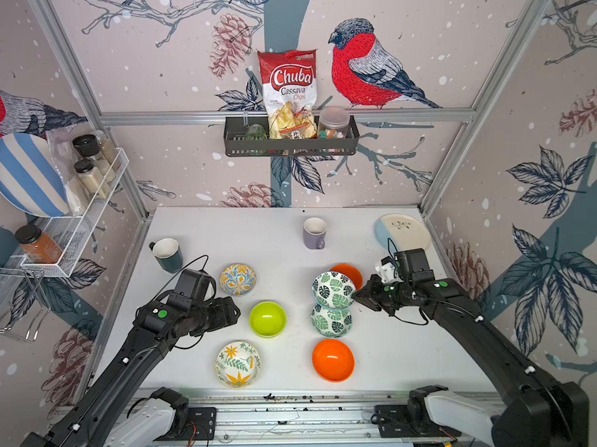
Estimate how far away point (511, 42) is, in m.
0.789
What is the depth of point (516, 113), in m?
0.828
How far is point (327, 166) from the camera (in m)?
1.155
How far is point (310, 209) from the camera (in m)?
1.240
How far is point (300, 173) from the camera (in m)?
1.178
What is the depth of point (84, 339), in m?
0.888
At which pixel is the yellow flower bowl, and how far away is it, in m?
(238, 365), 0.829 m
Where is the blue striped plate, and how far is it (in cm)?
(24, 169), 67.9 cm
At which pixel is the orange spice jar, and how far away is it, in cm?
(39, 247), 62.3 cm
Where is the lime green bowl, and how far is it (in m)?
(267, 320), 0.900 m
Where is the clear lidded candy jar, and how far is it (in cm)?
(334, 121), 83.0 cm
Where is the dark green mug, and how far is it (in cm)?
(166, 251), 102.4 cm
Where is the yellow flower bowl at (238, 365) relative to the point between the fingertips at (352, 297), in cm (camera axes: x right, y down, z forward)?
-31.6, 19.4, 1.6
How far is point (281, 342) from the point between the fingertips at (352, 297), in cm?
25.4
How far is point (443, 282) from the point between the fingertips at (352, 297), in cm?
26.3
